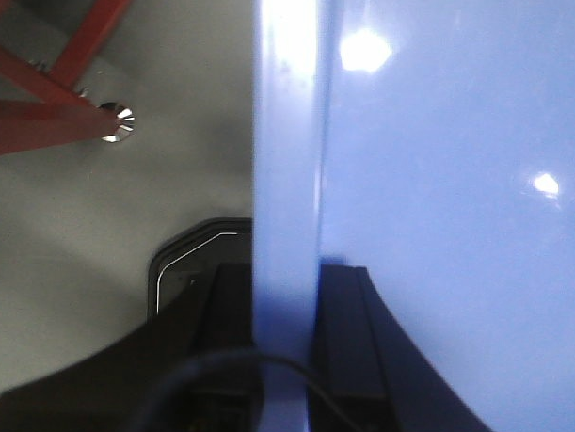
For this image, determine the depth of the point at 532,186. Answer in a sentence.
In camera coordinates, the point at 532,186 has a depth of 13.6 cm.
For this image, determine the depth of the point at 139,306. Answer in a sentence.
In camera coordinates, the point at 139,306 has a depth of 103.4 cm.
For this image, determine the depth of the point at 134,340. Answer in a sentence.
In camera coordinates, the point at 134,340 has a depth of 8.2 cm.
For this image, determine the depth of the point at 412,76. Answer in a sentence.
In camera coordinates, the point at 412,76 has a depth of 12.2 cm.
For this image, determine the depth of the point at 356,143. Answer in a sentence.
In camera coordinates, the point at 356,143 has a depth of 12.6 cm.
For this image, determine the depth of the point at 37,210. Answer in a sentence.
In camera coordinates, the point at 37,210 has a depth of 103.3 cm.
